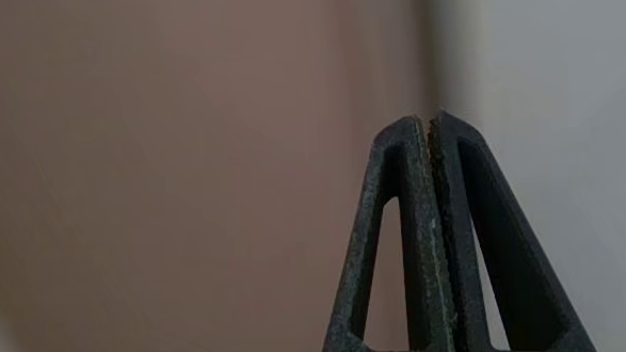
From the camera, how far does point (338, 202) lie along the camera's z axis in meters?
0.490

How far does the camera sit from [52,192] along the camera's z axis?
0.440m

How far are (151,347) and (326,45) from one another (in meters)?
0.266

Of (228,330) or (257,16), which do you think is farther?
(228,330)

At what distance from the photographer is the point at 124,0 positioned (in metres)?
0.383

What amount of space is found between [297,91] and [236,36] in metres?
0.052

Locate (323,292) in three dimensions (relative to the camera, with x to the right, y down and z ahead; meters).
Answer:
(0.008, 0.090, 0.537)

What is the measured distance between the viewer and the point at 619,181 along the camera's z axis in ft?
1.549

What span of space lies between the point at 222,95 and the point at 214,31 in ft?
0.135

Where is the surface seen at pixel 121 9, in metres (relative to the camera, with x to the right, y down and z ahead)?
(-0.104, -0.091, 0.385)

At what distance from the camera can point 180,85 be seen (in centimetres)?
41.8

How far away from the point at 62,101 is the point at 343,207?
7.75 inches

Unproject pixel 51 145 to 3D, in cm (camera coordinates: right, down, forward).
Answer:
(-15.4, -1.8, 42.3)

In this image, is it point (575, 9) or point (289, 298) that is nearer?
point (575, 9)

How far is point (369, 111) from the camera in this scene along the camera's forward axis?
43.7cm

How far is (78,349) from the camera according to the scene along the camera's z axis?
0.516 m

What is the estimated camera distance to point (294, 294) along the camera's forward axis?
1.742 ft

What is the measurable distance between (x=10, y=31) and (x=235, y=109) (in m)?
0.130

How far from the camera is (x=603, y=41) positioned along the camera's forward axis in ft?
1.328

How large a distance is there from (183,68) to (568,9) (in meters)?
0.225
